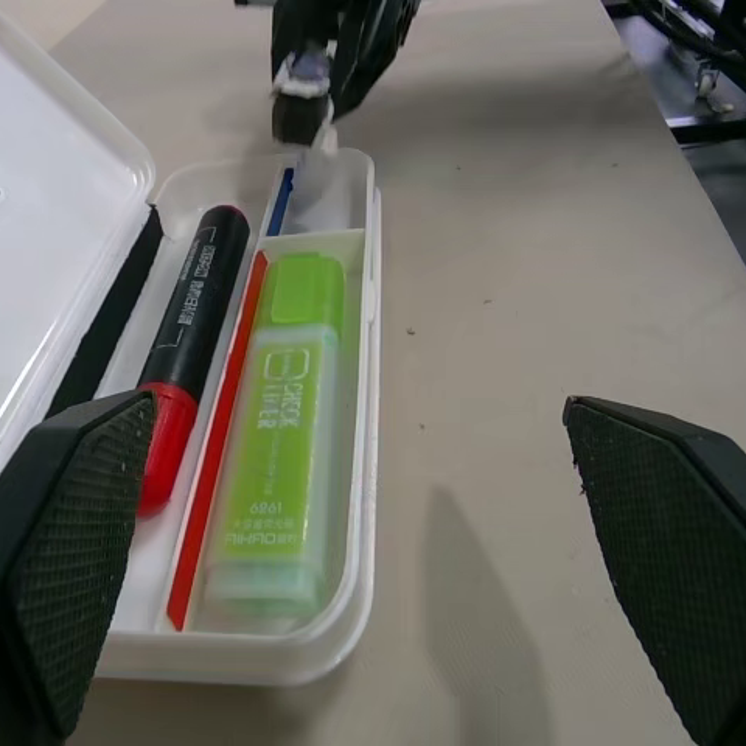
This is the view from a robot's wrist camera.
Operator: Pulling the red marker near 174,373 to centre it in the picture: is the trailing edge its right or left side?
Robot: Left
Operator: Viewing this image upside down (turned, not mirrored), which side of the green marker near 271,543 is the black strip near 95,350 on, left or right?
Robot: Right
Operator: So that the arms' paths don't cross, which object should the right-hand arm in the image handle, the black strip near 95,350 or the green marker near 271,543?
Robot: The green marker
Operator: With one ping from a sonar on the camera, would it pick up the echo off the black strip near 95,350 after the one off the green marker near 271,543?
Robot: Yes
